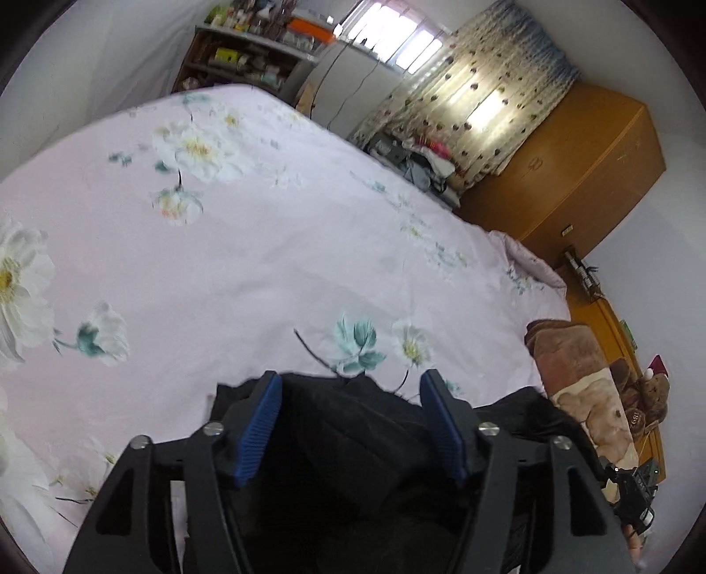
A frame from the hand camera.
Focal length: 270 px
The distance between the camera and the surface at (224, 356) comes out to 0.258 m.
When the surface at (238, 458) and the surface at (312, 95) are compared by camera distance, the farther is the surface at (312, 95).
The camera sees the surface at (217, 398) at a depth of 0.219 m.
